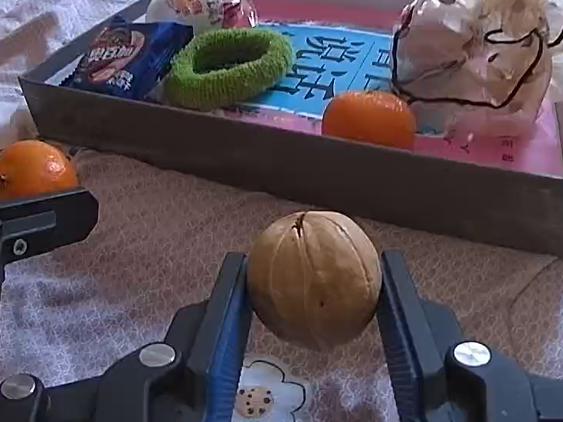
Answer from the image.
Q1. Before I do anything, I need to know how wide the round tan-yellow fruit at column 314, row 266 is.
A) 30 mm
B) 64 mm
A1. A) 30 mm

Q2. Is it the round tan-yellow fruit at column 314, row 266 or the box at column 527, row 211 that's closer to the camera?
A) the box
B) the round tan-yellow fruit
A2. B) the round tan-yellow fruit

